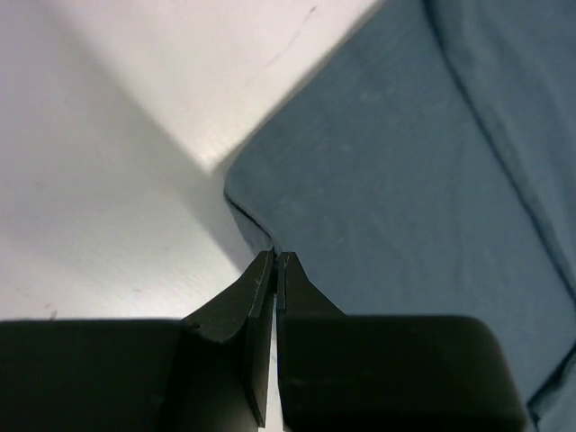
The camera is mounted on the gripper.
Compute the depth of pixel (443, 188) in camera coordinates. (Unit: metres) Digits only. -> 0.241
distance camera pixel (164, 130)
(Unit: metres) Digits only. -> 0.173
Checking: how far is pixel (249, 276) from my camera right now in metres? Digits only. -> 0.111
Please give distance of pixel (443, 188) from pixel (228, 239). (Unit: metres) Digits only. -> 0.150
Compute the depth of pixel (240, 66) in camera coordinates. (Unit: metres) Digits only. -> 0.177
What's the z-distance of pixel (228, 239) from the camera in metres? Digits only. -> 0.199
